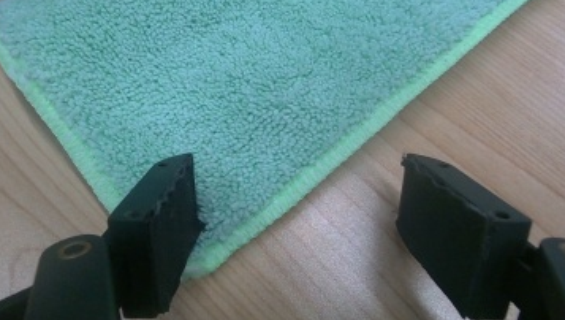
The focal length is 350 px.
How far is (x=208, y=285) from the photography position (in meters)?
0.100

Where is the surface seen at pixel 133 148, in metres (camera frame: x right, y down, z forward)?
(-0.043, -0.003, 0.098)

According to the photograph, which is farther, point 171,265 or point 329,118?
point 329,118

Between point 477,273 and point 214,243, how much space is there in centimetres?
5.9

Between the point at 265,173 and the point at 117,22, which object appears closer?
the point at 265,173

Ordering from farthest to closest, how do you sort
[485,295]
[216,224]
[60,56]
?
[60,56], [216,224], [485,295]

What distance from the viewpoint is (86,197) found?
0.344 ft

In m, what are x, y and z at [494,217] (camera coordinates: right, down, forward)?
(0.038, 0.010, 0.063)

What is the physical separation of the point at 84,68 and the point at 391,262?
0.382 ft

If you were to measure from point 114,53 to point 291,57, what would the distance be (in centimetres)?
6.1

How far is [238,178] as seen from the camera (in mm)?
95

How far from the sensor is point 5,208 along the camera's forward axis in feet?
0.354

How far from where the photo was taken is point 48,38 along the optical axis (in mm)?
119

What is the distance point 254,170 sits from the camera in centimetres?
9.6

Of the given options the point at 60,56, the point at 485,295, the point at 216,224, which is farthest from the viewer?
the point at 60,56

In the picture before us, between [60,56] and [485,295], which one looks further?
[60,56]

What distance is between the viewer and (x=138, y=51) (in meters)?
0.116

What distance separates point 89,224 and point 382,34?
0.115 m

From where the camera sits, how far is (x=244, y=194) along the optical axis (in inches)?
3.67

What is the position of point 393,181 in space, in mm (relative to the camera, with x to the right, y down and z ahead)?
(36, 7, 114)

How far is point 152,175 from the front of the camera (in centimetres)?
7.8

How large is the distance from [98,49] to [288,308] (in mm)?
105

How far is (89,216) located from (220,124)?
0.051 m
